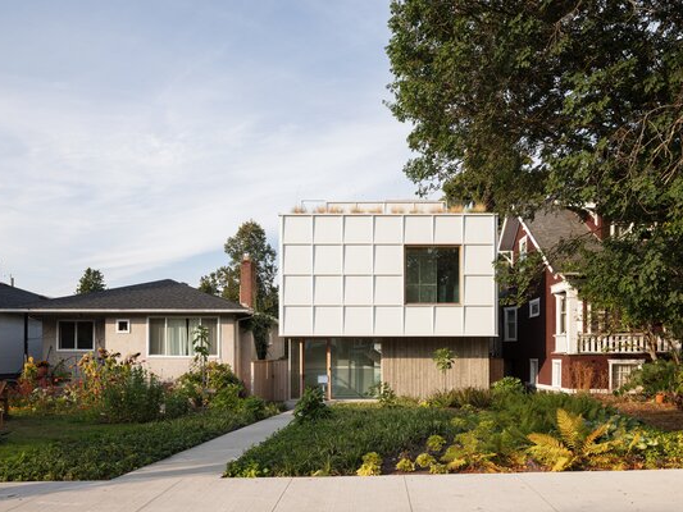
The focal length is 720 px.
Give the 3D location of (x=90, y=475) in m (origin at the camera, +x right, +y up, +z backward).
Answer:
(-3.36, -2.94, -9.69)

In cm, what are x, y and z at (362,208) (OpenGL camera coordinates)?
(69, 160, -2409)

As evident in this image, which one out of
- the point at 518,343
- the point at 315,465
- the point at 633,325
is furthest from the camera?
the point at 518,343

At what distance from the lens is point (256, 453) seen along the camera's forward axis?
1047 cm

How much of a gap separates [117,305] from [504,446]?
60.4ft

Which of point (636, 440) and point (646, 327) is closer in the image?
point (636, 440)

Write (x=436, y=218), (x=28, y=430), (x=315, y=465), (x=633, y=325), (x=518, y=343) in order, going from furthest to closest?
(x=518, y=343) > (x=436, y=218) > (x=633, y=325) > (x=28, y=430) > (x=315, y=465)

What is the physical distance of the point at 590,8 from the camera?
43.1 feet

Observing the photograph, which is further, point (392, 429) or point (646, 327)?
point (646, 327)

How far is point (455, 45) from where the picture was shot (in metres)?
14.1

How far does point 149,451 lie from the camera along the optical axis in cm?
1150

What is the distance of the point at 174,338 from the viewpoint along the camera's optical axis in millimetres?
25330

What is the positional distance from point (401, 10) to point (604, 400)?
12862 millimetres

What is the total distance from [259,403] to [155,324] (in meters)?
7.83

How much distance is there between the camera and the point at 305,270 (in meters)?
23.6

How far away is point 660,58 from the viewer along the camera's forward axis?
1347 centimetres

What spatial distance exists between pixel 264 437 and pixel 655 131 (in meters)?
8.99

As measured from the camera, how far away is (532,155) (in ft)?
55.4

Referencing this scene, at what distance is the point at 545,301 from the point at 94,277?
3236 centimetres

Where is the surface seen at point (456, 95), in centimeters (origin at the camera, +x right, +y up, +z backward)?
(235, 328, -1470)

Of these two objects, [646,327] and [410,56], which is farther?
[646,327]

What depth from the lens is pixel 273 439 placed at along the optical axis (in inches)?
485

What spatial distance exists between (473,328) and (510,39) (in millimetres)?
11785
